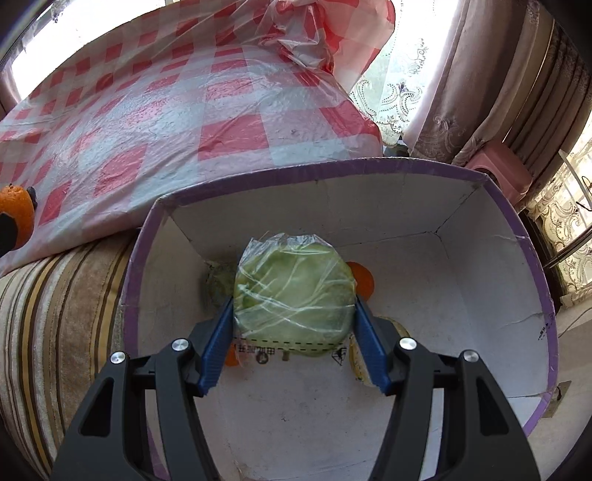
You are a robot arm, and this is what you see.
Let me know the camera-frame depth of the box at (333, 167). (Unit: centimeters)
15.5 cm

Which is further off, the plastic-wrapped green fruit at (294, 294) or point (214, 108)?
Point (214, 108)

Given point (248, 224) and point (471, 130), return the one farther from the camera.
Point (471, 130)

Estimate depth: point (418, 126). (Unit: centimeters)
85.3 cm

